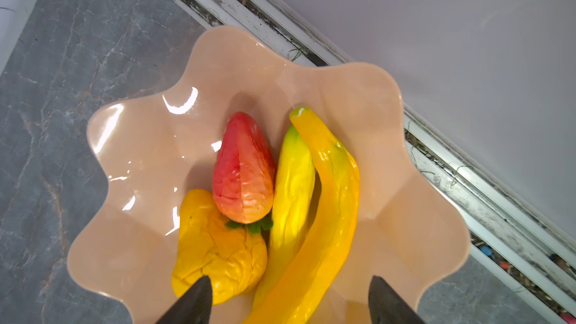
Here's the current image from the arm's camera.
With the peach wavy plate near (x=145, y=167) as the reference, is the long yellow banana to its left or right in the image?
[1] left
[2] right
[2] right

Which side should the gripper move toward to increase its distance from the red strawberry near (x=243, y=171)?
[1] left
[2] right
[2] right

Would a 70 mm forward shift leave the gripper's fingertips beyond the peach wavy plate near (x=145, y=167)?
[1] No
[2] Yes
[1] No

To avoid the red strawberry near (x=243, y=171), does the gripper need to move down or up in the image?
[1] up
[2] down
[2] down

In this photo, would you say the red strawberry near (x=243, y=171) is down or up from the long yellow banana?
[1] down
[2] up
[2] up

